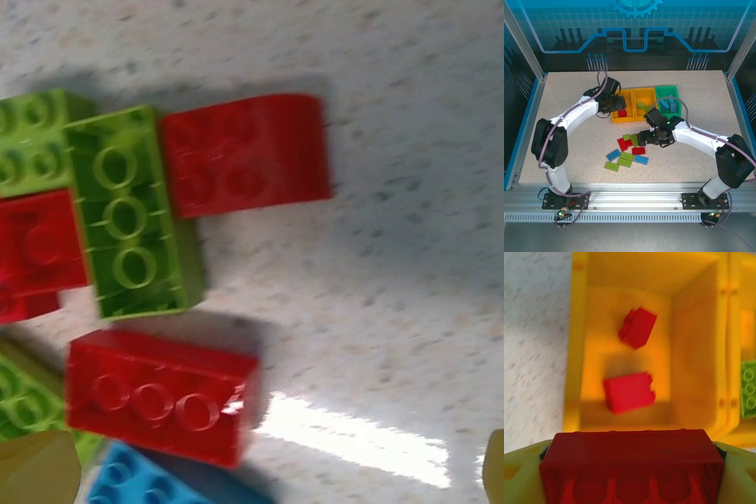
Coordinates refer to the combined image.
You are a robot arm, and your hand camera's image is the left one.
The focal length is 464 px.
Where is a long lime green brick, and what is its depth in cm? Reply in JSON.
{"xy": [131, 213], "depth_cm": 14.9}
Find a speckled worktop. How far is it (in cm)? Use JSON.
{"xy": [459, 230], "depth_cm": 14.4}
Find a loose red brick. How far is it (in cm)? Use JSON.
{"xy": [163, 394], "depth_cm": 15.3}
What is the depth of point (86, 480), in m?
0.191
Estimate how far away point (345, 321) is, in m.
0.157
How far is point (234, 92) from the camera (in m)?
0.153
